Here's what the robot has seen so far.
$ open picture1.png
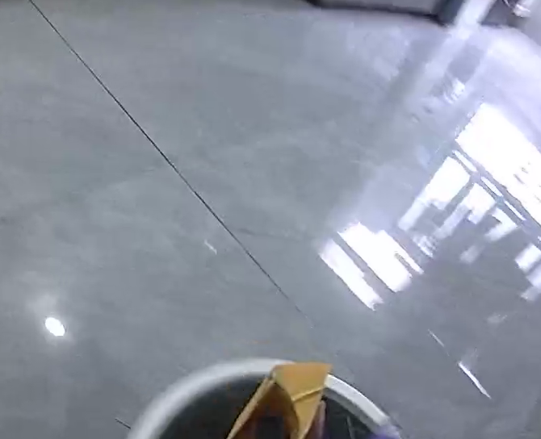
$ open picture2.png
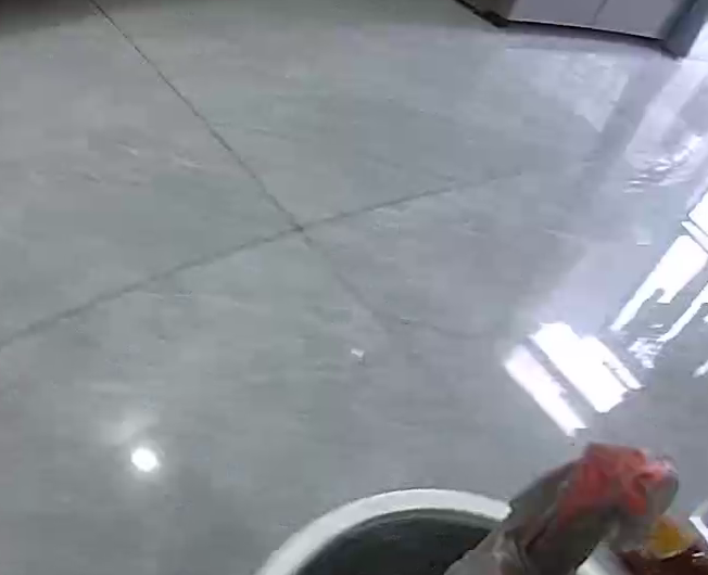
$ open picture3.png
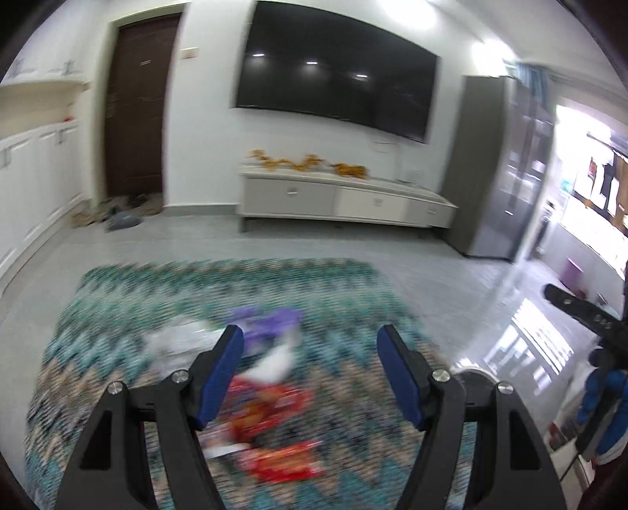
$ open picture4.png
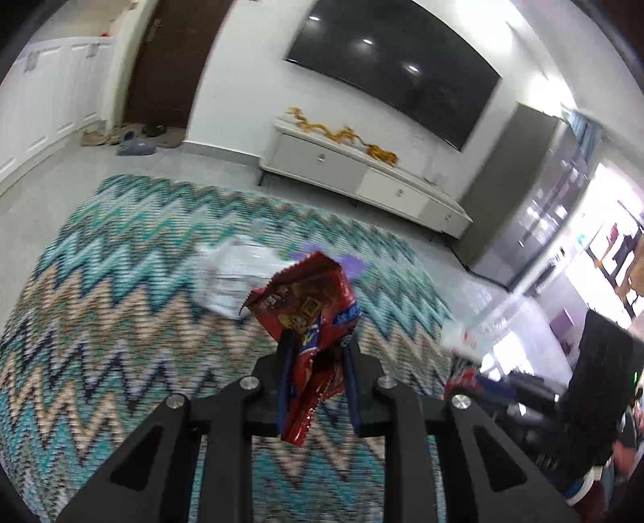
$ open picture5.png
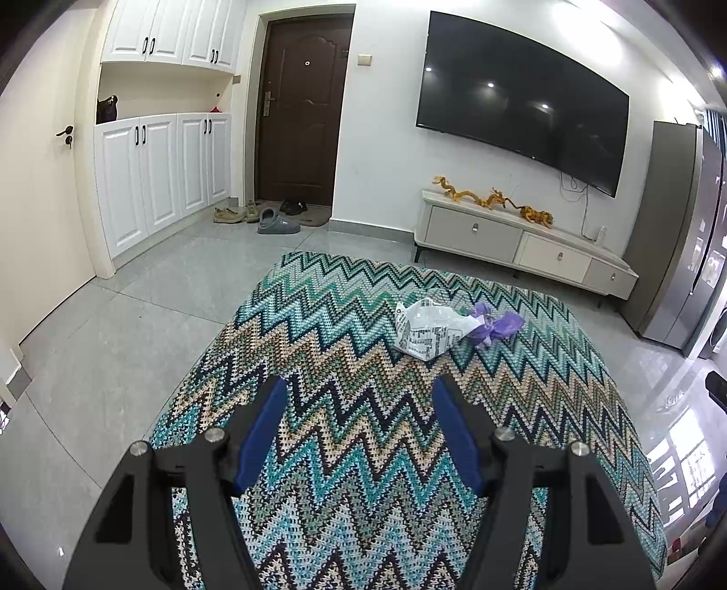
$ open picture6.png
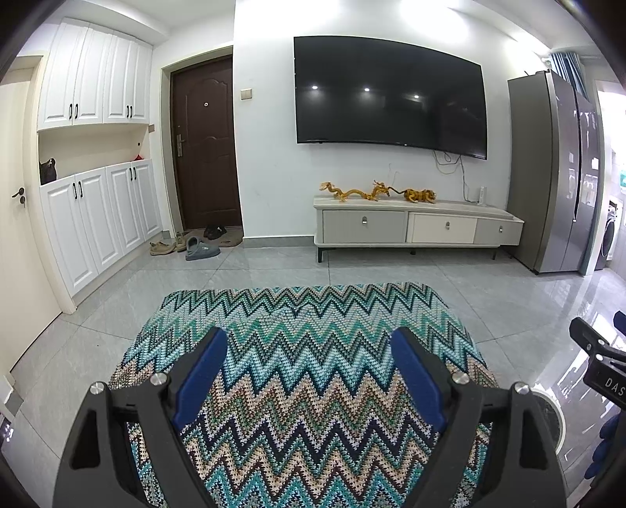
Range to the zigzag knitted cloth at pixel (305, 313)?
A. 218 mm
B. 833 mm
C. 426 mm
C
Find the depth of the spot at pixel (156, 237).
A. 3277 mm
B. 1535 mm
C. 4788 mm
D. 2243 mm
D
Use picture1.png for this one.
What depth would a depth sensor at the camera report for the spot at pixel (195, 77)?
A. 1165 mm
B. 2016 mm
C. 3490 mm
A
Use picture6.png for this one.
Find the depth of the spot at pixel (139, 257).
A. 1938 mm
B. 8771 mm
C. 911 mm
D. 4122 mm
A
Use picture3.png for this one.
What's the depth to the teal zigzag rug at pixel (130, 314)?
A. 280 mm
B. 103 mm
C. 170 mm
A
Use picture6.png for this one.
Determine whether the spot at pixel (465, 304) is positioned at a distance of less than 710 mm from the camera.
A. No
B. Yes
A
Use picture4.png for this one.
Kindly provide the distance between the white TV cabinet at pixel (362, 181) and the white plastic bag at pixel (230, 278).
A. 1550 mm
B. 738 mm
A
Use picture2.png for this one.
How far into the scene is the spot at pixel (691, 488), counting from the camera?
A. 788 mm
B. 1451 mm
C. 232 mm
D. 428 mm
A
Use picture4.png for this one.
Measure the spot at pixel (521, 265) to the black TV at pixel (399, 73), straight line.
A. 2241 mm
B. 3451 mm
A
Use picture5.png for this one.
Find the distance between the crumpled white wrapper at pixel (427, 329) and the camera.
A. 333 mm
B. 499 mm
A
